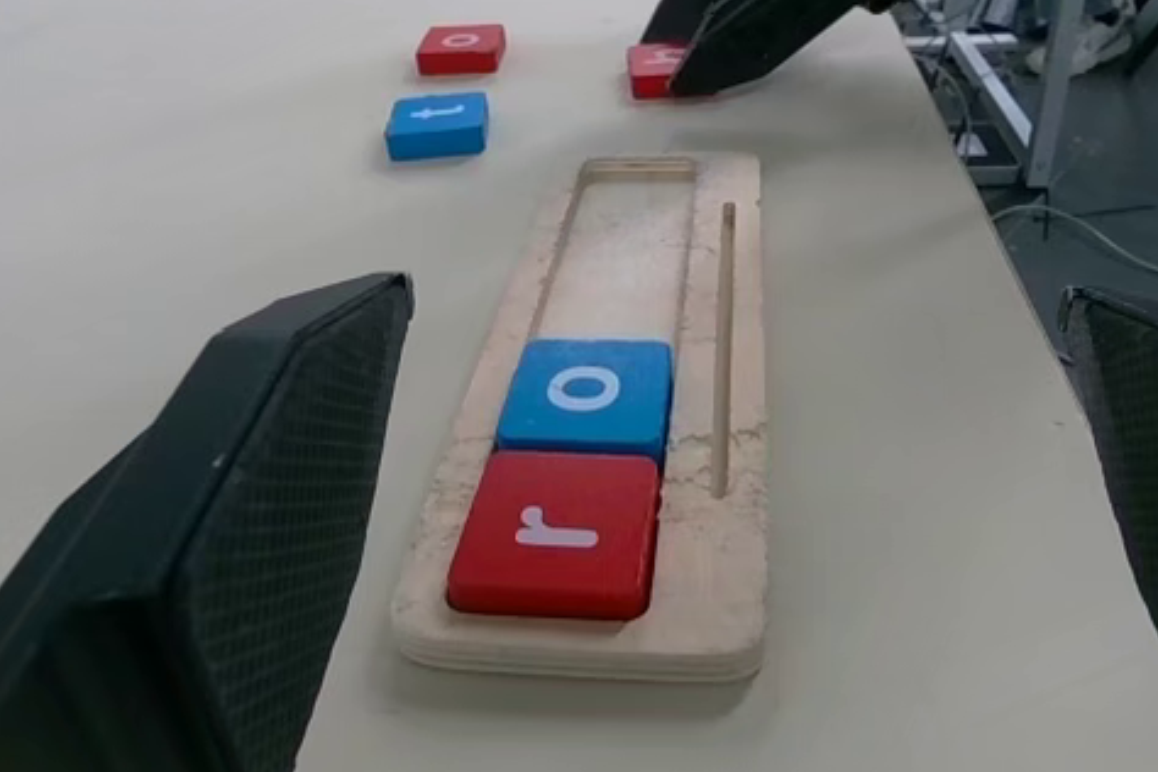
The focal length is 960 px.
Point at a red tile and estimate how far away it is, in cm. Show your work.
Position in the image: (558, 541)
Endpoints: (462, 531), (652, 539)
Size in pixels = √((652 − 462)² + (539 − 531)²) = 190 px
Real size ≈ 3.0 cm
Depth = focal length × real size / size in pixels = 960 × 3.0 / 190 = 15.2 cm
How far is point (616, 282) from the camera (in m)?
0.22
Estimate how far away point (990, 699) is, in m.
0.14
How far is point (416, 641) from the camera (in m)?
0.14
